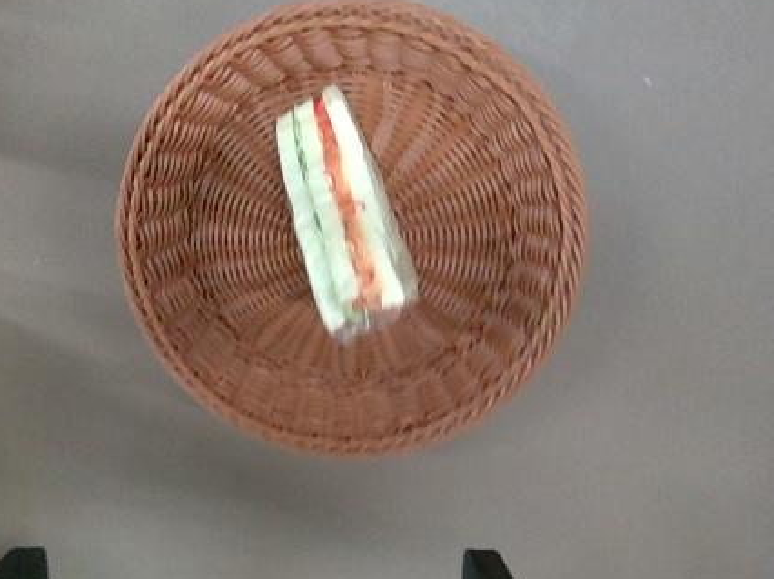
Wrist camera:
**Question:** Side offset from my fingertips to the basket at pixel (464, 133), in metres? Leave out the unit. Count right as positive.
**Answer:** +0.110

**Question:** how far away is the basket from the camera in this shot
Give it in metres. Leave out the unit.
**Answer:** 0.452

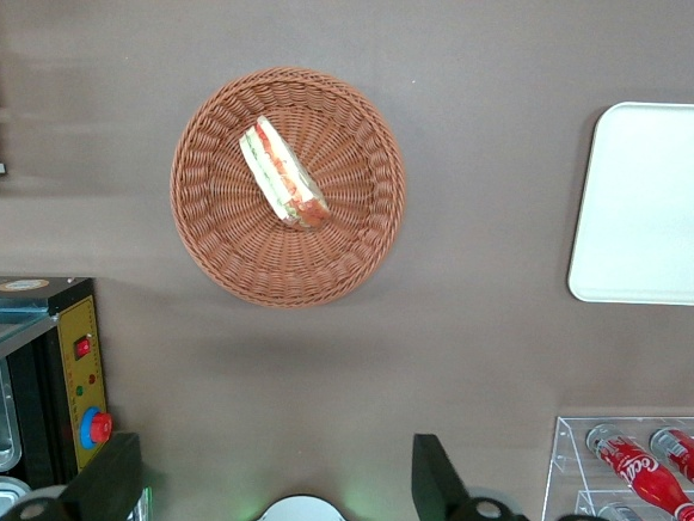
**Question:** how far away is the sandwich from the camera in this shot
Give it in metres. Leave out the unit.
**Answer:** 0.511

